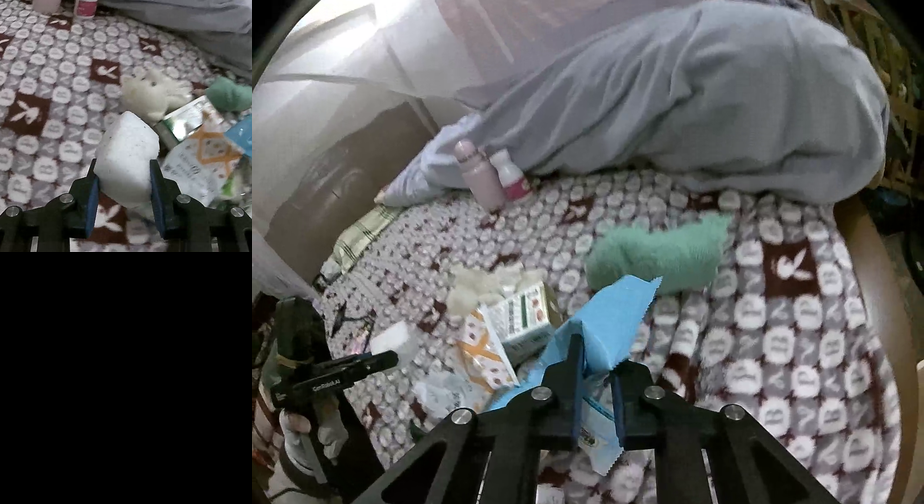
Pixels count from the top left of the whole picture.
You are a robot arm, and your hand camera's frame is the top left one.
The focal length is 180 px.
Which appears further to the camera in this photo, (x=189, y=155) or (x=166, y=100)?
(x=166, y=100)

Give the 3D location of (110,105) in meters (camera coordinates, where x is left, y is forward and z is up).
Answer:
(0.021, 0.251, 0.028)

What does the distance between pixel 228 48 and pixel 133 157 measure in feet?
1.308

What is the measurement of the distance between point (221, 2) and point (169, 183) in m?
0.409

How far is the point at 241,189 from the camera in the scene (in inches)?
9.05

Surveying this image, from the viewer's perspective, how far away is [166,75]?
33.0cm

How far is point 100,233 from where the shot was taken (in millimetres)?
154

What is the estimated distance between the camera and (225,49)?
1.182ft

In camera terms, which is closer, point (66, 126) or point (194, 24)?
point (66, 126)

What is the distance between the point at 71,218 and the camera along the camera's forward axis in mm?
70

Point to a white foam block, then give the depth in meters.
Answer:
[128,157], 0.106 meters

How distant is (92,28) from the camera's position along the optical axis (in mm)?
326

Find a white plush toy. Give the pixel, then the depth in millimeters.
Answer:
(153,97), 195 millimeters

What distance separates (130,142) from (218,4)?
1.272ft

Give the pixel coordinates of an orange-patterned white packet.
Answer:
(200, 165)

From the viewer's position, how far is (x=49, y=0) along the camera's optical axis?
11.52 inches

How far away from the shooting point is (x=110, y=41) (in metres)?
0.329

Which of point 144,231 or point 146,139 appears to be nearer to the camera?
point 146,139

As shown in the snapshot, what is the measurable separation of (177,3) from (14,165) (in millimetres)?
415

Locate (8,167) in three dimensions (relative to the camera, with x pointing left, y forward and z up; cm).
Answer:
(11.9, 15.4, -4.3)
